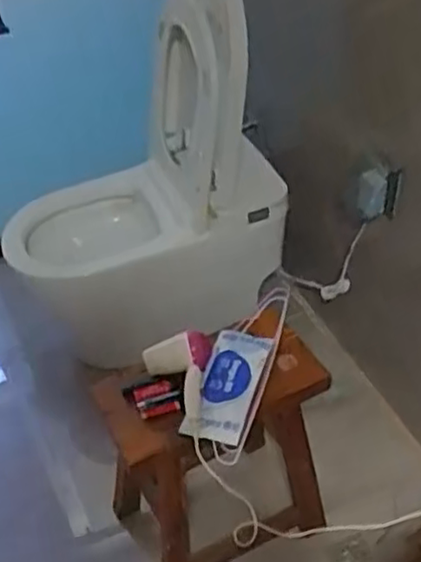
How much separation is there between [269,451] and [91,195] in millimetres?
817

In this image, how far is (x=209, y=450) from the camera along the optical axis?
45.27 inches

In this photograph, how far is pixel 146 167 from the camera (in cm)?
185.9

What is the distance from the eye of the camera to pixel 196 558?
1.404 m

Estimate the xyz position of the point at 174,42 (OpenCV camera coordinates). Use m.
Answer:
(-0.087, -0.548, 1.736)

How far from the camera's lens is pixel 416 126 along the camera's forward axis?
4.973 feet

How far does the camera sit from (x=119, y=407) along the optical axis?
3.905ft

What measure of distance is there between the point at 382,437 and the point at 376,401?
0.128 meters

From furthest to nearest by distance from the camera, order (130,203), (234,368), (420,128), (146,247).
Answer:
1. (130,203)
2. (146,247)
3. (420,128)
4. (234,368)

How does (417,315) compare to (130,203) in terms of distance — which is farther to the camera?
(130,203)

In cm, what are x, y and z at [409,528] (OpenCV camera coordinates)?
(43.3, 53.7, 143.6)

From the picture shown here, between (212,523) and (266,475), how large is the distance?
7.58 inches

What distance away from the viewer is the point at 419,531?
142.0cm

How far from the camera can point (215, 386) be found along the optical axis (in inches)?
47.83

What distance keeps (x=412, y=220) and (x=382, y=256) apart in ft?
0.446

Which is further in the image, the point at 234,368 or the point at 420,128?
the point at 420,128

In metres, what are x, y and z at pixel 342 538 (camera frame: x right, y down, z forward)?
(0.298, 0.578, 1.483)

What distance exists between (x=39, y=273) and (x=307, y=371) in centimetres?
80.4

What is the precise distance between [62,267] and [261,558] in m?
0.828

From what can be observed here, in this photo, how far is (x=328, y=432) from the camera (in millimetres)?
1729

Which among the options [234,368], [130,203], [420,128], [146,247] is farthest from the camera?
[130,203]

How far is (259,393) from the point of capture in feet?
3.886
